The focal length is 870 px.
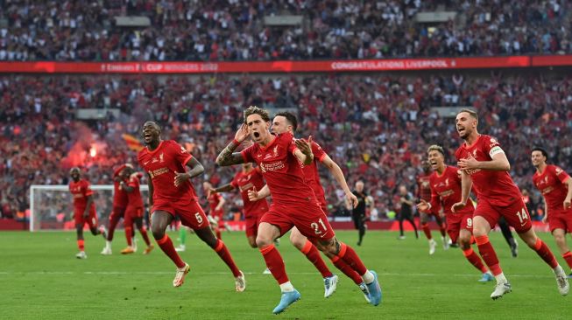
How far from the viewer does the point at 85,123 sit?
182ft

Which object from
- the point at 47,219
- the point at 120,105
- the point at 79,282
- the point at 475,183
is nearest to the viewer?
the point at 475,183

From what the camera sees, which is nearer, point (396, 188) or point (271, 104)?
point (396, 188)

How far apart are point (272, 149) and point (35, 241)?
23622 millimetres

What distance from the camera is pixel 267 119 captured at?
1131 cm

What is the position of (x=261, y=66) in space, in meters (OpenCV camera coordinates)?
(-1.62, -6.23, 57.62)

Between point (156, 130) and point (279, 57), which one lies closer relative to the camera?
point (156, 130)

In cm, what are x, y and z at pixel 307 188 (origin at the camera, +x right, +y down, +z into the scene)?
(29, 37, 1135)

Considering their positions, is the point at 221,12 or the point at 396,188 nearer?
the point at 396,188

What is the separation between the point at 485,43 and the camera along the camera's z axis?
5725 cm

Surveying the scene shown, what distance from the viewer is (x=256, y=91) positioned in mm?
57375

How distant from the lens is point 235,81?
58.3 m

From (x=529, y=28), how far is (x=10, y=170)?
34238mm

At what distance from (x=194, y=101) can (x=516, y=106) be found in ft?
66.7

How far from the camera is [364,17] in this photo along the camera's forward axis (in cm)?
5947

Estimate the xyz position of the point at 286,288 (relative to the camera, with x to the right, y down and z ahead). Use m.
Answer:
(0.00, 1.60, 10.80)

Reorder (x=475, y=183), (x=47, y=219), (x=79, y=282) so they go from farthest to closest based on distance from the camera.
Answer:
(x=47, y=219)
(x=79, y=282)
(x=475, y=183)

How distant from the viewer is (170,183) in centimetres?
1432

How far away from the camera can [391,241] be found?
32250 mm

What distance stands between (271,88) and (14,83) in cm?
1717

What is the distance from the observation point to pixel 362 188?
103 feet

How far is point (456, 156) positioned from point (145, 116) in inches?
1713

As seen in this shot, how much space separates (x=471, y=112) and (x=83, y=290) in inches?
269
